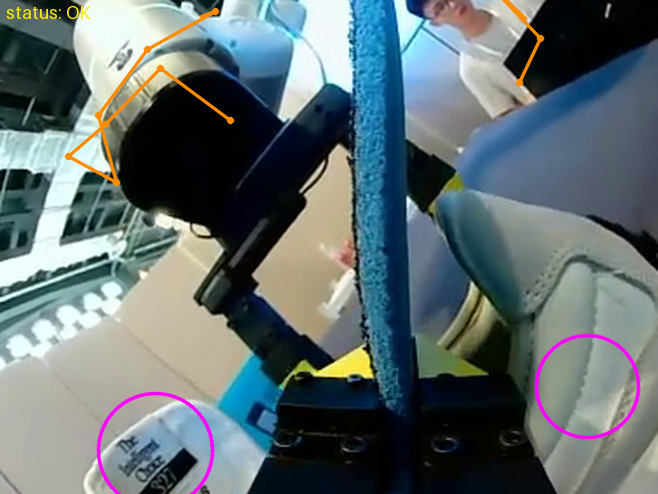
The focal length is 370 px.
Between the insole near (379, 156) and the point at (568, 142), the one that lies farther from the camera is the point at (568, 142).
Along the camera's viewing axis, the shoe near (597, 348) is 7.0 centimeters out.
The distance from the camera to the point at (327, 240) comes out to 239.2 centimeters.
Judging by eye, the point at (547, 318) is 7.5 centimeters from the camera.
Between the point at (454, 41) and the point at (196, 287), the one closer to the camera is the point at (454, 41).
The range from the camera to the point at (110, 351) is 212.0 centimeters.
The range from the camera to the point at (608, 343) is 7.0 centimeters.
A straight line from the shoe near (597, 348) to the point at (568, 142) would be 34.3 centimeters long.
